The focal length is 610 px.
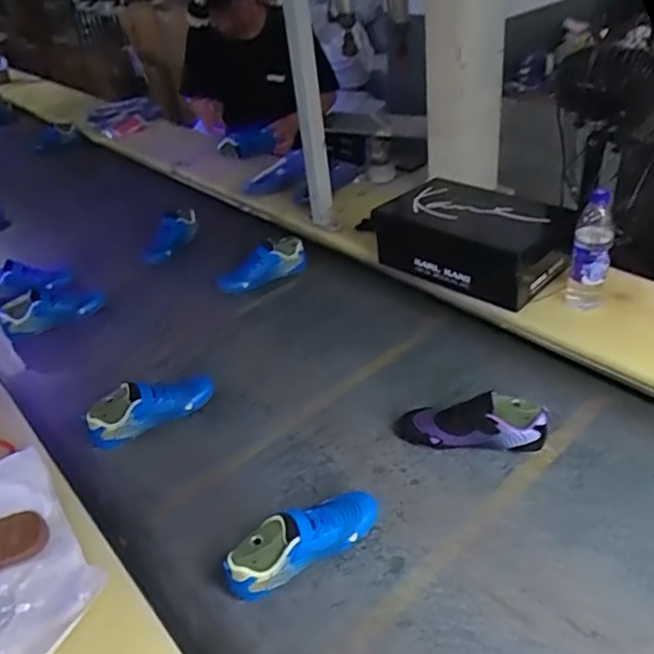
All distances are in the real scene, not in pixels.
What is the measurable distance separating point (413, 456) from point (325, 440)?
143 millimetres

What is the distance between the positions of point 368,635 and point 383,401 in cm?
40.4

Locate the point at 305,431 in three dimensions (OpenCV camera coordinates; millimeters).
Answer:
(-36, 172, 1012)

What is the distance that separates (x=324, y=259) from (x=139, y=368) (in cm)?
52.1

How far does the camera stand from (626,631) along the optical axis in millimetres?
719

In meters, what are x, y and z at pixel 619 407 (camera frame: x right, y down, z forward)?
(0.485, 0.133, 1.012)

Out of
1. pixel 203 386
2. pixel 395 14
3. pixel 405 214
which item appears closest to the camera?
pixel 203 386

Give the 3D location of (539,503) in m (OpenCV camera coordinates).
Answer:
(0.306, 0.253, 0.879)

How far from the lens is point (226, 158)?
84.30 inches

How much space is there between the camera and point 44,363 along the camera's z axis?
1.290 meters

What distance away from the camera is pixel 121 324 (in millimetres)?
1339

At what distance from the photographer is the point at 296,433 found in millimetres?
1011

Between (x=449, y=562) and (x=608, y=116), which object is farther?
(x=608, y=116)

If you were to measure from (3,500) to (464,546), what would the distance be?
63.0cm

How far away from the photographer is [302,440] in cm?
100.1

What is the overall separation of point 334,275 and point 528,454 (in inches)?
25.73

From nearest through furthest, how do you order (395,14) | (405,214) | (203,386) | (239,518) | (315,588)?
(315,588)
(239,518)
(203,386)
(405,214)
(395,14)

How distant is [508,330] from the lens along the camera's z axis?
1.177 m

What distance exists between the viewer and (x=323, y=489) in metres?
0.941

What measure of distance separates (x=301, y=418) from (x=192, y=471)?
198mm

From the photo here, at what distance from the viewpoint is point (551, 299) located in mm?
1240

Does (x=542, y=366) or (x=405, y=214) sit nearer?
(x=542, y=366)

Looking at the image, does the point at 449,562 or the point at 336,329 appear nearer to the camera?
the point at 449,562
